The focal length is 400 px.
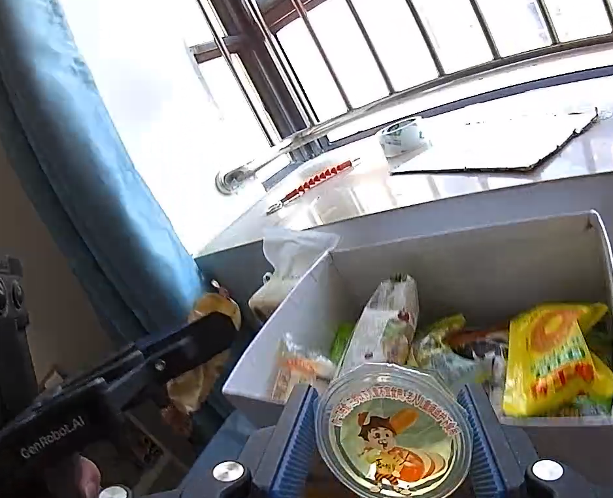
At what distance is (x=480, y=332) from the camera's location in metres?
0.337

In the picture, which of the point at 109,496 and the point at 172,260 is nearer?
the point at 109,496

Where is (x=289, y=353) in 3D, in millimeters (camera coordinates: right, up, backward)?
(-18, -98, -374)

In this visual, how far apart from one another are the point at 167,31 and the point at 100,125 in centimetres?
37.9

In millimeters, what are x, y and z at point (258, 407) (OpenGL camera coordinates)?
(-40, -119, -290)

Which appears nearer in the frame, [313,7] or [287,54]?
[313,7]

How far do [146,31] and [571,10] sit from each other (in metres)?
0.920

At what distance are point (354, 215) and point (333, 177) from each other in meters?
0.294

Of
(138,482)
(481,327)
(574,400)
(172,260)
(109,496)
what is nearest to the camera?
(109,496)

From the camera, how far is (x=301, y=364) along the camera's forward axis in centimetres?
35.8

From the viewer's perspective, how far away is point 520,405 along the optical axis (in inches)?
8.18

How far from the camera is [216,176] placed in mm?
951

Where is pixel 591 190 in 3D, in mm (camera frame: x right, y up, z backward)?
(275, 66, -322)

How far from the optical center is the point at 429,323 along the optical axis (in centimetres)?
41.2

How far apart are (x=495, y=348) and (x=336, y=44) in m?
0.838

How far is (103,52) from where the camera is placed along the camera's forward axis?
73.7 centimetres

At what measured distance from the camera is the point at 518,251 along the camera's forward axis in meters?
0.316

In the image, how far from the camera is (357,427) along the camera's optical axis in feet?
0.355

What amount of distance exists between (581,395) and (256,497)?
21.6 centimetres

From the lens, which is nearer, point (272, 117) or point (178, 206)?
point (178, 206)

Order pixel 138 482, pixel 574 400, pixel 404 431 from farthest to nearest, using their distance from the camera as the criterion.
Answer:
pixel 138 482
pixel 574 400
pixel 404 431

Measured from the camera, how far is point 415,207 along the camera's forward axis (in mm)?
466

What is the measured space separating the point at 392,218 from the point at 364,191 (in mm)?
132
